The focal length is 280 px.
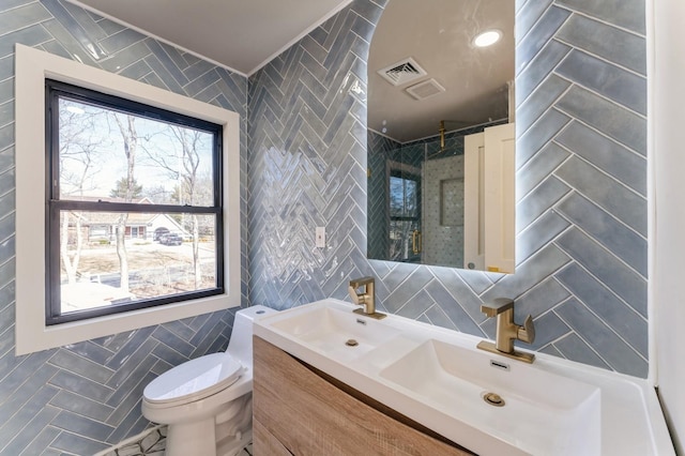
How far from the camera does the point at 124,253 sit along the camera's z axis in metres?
1.63

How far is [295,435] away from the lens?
89 centimetres

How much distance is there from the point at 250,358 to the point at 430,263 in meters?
1.23

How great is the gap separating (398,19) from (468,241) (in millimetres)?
987

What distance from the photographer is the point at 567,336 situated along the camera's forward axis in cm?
80

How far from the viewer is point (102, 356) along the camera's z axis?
148cm

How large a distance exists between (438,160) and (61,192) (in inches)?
73.5

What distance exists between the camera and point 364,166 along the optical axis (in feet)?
4.43

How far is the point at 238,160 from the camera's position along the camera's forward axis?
2.03 m

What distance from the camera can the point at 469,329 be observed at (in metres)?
0.98

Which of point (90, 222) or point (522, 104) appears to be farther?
point (90, 222)

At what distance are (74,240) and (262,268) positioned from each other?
102 cm

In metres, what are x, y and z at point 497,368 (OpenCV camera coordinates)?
(0.46, 0.42, 0.82)

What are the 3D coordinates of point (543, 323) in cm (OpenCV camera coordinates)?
(61, 29, 84)

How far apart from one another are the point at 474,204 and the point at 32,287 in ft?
6.44

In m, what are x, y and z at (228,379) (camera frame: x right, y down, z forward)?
(-0.58, 0.77, 1.41)

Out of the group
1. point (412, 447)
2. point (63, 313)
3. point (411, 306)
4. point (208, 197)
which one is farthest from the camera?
point (208, 197)

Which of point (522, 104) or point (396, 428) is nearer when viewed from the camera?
point (396, 428)

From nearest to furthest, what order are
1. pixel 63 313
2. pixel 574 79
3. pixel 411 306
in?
pixel 574 79 < pixel 411 306 < pixel 63 313

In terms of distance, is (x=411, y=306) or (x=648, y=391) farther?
(x=411, y=306)

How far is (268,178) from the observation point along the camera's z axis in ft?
6.24

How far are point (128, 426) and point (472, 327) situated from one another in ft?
6.25

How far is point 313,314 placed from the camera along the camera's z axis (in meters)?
1.28
